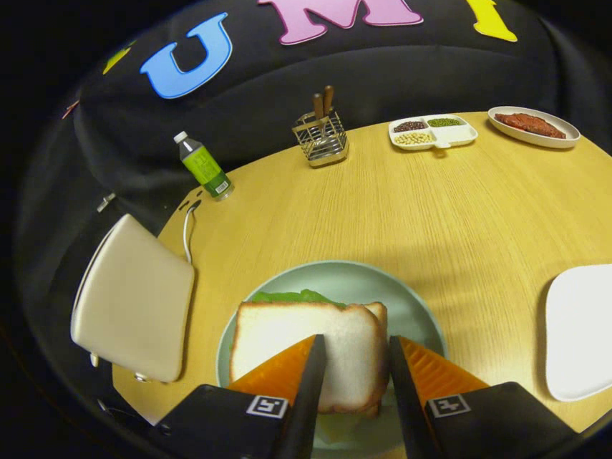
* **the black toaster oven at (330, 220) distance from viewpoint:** Not in view
* **camera depth of the pale green plate at (355, 276):** 19.6cm
* **the green bottle at (205, 166) camera distance:** 48.3cm
